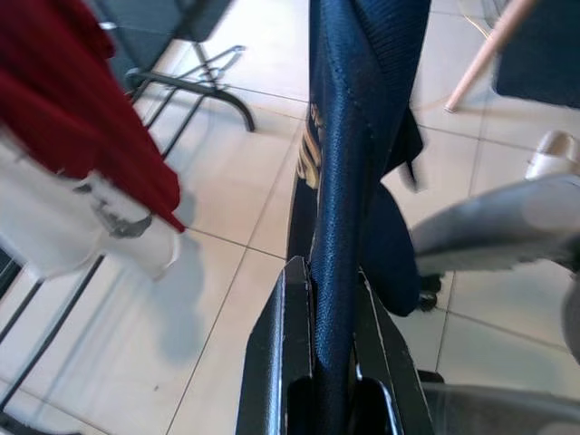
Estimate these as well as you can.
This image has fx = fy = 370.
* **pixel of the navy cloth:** x=348, y=137
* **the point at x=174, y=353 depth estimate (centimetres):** 91.9
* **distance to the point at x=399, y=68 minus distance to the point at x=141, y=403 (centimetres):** -79.8
